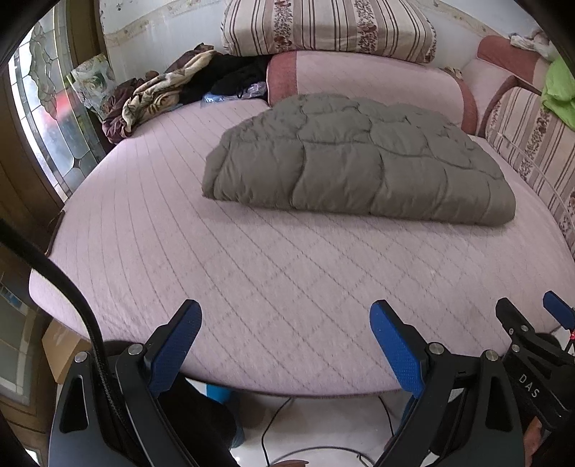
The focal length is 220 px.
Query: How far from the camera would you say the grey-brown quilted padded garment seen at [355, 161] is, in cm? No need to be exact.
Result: It's 23 cm away.
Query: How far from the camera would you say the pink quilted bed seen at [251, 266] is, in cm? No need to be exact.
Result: It's 24 cm away.
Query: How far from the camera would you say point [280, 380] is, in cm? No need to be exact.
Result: It's 17 cm away.
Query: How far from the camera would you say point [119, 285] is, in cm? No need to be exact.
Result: It's 23 cm away.
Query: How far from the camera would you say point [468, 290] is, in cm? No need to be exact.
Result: It's 19 cm away.
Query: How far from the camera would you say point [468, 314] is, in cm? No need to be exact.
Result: It's 17 cm away.
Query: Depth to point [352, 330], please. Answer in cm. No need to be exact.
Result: It's roughly 19 cm from the lens.
